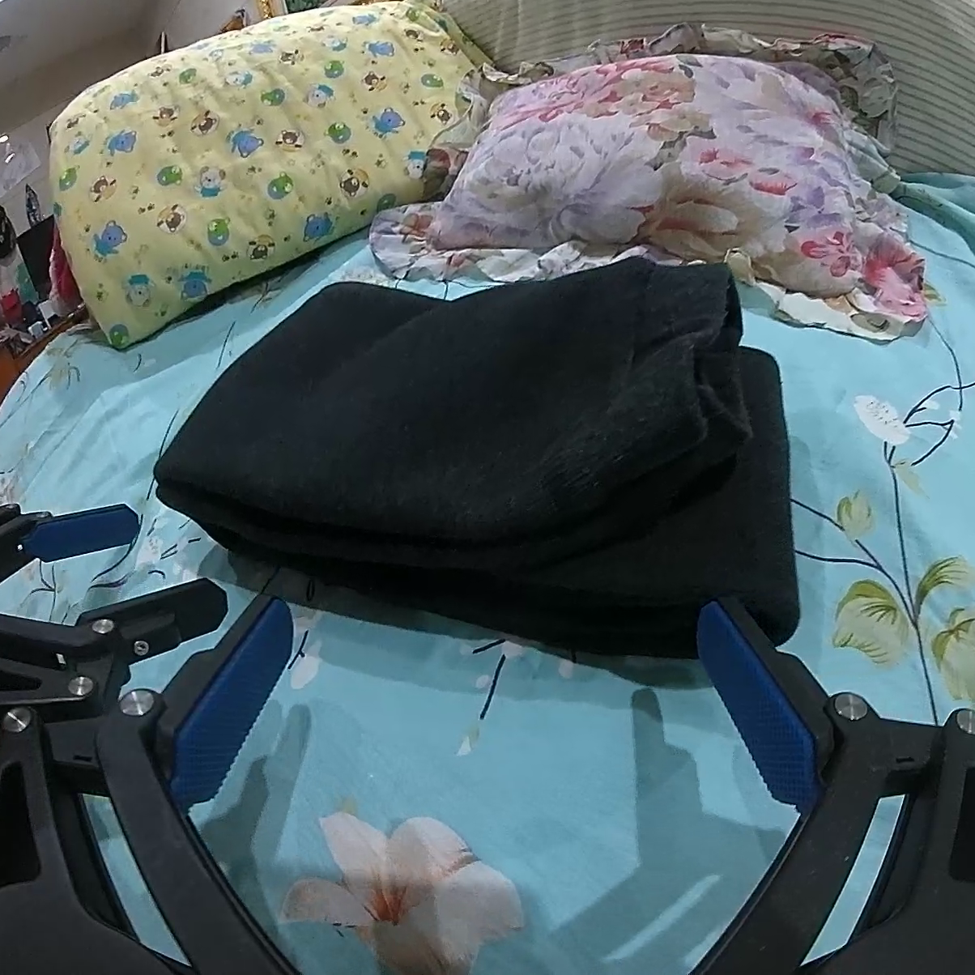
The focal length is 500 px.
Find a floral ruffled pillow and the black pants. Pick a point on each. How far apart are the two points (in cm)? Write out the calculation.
Floral ruffled pillow: pixel (678, 166), depth ≈ 29.7 cm
Black pants: pixel (499, 450), depth ≈ 14.9 cm
Difference across the image ≈ 24.4 cm
Depth difference = 29.7 - 14.9 = 14.8 cm
Straight-line distance = sqrt(difference across the image^2 + depth difference^2) = sqrt(24.4^2 + 14.8^2) = 28.5 cm
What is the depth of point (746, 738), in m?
0.082
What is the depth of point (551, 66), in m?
0.400
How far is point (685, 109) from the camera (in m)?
0.301
